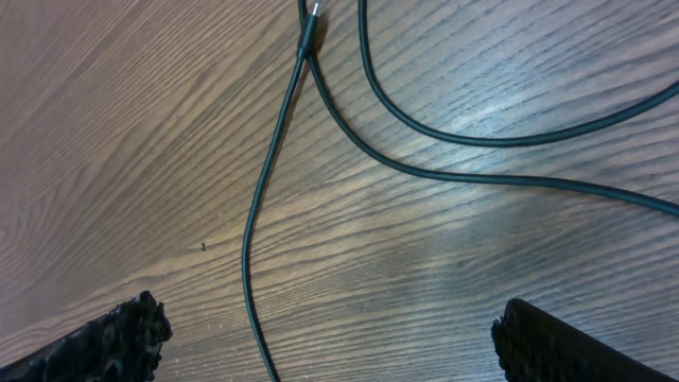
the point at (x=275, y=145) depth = 232 mm.
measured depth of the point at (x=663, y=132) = 151 mm.
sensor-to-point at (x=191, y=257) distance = 276 mm.
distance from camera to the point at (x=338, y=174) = 218 mm.
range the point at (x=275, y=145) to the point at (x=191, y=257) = 121 mm.
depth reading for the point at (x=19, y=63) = 382 mm.
